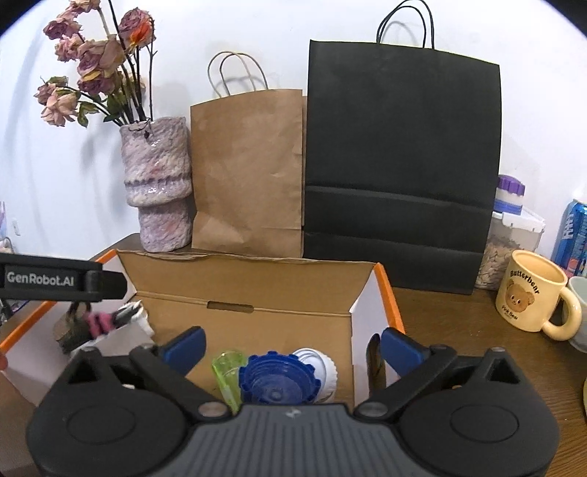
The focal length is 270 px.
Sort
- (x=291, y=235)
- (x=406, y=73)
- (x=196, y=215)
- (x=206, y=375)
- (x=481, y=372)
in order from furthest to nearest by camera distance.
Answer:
(x=196, y=215), (x=291, y=235), (x=406, y=73), (x=206, y=375), (x=481, y=372)

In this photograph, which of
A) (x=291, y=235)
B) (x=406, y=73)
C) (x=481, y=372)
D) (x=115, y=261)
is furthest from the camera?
(x=291, y=235)

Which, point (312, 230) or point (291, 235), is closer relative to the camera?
point (312, 230)

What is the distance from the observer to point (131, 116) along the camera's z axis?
0.354 metres

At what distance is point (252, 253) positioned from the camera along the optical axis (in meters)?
0.435

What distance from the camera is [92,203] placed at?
61.2cm

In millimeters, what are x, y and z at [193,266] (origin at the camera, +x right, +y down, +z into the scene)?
(-118, 2, 303)

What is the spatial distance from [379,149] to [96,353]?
0.330m

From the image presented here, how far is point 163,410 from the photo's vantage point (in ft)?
0.168

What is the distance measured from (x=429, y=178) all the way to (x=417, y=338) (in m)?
0.190

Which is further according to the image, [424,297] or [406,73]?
[424,297]

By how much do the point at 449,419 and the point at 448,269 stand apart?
33.3 cm

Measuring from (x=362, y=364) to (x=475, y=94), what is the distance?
1.090ft

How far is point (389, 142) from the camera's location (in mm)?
290

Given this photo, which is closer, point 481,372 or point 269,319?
point 481,372

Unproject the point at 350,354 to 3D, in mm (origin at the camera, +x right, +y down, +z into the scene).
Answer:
(54, 86, 252)

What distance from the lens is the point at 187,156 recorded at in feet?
1.400

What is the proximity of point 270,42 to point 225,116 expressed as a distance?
160mm

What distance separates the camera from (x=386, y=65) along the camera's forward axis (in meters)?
0.249

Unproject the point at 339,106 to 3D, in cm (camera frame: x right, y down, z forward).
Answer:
(5.4, -19.2, 28.8)

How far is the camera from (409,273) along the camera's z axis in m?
0.349

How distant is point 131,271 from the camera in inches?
12.60
